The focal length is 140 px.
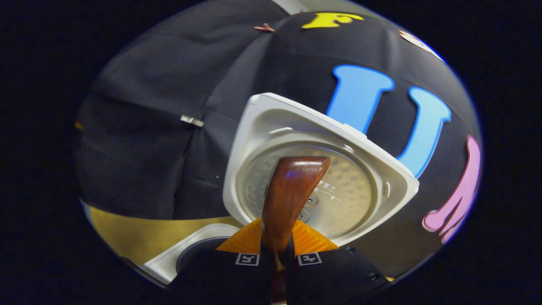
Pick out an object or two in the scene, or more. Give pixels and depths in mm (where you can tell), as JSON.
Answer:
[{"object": "wooden spoon", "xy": [293, 191], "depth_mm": 72}, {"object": "rice cooker", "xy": [185, 256]}]

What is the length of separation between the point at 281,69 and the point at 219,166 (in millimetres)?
399

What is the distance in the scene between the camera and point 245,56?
0.330m

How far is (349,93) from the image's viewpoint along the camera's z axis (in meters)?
0.248

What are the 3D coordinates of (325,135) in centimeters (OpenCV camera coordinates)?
(5.4, -1.9, 12.8)

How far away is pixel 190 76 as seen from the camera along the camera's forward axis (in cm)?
44.0

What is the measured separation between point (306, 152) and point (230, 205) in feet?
0.486

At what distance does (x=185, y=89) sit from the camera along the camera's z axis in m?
0.454

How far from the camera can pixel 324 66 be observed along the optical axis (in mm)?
265

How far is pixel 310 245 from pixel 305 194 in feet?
0.162

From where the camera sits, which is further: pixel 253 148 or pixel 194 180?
pixel 194 180

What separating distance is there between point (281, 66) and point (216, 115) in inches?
10.35

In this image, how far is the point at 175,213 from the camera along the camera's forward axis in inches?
21.98

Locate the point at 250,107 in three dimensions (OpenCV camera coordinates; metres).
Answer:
(-0.021, -0.054, 0.136)

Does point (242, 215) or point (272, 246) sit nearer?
point (272, 246)

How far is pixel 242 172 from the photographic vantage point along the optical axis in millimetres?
175

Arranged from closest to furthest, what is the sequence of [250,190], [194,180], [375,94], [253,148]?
[253,148] → [250,190] → [375,94] → [194,180]

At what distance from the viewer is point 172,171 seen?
518 millimetres
